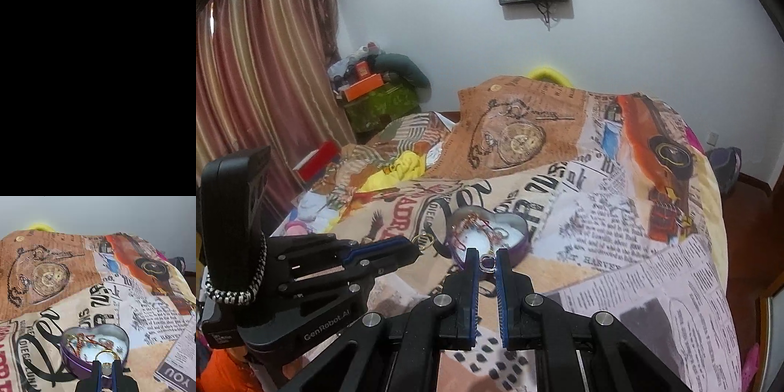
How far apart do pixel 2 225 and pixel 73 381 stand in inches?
54.72

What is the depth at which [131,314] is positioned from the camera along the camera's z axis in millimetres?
333

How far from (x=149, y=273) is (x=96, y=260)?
0.775 feet

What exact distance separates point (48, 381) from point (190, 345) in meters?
0.256

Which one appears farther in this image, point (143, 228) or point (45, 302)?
point (143, 228)

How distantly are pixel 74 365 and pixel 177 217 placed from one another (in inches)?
69.35

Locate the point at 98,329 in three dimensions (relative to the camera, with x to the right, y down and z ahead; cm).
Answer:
(0.2, 5.5, 25.9)

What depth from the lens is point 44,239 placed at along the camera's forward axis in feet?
2.062

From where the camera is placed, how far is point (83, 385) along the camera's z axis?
3.37 inches

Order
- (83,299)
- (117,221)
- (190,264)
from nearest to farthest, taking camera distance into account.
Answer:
(83,299) → (117,221) → (190,264)

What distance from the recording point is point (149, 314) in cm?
33.2

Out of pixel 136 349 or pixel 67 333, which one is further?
pixel 136 349

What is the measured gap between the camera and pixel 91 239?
814 millimetres

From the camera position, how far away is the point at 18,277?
0.491 m

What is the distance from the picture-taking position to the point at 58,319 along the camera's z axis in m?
0.325

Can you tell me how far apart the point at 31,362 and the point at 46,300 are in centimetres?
26.9

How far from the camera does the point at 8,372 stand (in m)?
0.205

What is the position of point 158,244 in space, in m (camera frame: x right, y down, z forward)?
(0.613, -0.536, 1.620)

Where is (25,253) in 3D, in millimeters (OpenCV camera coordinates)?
(-250, -147, 530)

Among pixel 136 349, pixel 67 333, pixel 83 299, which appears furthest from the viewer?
pixel 83 299

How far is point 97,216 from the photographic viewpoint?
1333 millimetres

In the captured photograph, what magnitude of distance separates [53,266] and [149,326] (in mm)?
391

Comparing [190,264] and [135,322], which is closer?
[135,322]
